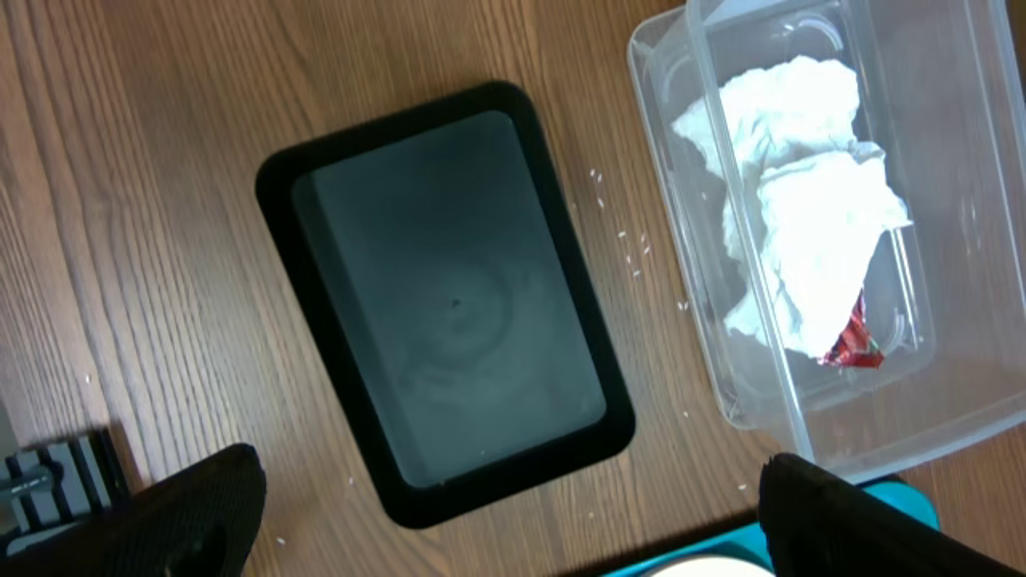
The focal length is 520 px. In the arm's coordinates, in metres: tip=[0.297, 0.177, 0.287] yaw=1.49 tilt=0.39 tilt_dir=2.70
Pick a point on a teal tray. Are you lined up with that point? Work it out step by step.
Teal tray: pixel (739, 544)
Spot straight below the gripper: (456, 299)
Offset right in the picture ~ 0.233 m
Offset up in the picture ~ -0.206 m
Picture right, in the arm's axes = (cos(yaw), sin(yaw)) = (cos(1.49), sin(1.49)) = (0.081, 0.997)
Picture up, in the arm's axes = (-sin(yaw), cos(yaw)) = (-0.997, 0.081)
Move = offset right * picture right + offset up * picture up = 0.233 * (0.081, 0.997) + (-0.206) * (-0.997, 0.081) = (0.224, 0.216) m
Target = tip + move = (0.297, 0.177) + (0.224, 0.216) = (0.521, 0.393) m
Distance to move = sqrt(0.224**2 + 0.216**2) = 0.311 m
Lined up (within 0.02 m)? 0.311 >= 0.02, so no
